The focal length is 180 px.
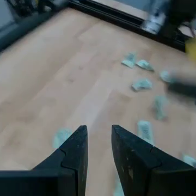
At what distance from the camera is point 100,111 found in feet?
1.263

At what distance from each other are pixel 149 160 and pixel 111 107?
0.333 metres

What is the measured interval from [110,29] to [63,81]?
0.295 meters

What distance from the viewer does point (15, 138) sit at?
0.310 metres

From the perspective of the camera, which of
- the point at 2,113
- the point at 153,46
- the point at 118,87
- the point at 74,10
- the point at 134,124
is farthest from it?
the point at 74,10

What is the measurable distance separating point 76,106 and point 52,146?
0.104 m

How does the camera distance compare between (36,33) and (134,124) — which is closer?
(134,124)

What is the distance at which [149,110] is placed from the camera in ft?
1.358

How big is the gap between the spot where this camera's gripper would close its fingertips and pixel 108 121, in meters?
0.266

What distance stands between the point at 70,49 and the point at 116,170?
34.1 cm

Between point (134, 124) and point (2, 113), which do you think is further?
point (134, 124)

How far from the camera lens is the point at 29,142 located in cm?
31.1

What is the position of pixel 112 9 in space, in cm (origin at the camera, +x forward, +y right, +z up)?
(66.0, 5.2, 32.8)

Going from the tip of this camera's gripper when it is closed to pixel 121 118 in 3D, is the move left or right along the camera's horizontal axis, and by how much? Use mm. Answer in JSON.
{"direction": "right", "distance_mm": 50}

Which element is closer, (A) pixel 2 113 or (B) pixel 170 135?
(A) pixel 2 113

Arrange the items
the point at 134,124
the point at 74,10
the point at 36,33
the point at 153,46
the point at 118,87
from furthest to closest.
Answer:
the point at 74,10
the point at 153,46
the point at 36,33
the point at 118,87
the point at 134,124

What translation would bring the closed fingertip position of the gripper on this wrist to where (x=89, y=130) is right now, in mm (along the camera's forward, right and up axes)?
(242, -16, -44)

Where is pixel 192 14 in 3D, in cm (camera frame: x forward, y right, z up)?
(52.6, 26.7, 23.8)

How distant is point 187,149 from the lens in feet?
1.210

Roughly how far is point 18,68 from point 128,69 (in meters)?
0.285

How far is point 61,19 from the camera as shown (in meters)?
0.590

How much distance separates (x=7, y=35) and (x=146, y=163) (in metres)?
0.518

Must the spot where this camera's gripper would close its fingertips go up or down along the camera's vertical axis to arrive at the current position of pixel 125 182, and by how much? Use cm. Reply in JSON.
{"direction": "down", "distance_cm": 2.0}

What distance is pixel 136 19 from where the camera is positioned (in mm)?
644

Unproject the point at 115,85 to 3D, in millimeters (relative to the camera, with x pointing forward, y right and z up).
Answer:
(444, 41, 32)

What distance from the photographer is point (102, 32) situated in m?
0.583

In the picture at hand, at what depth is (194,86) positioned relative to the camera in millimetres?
164
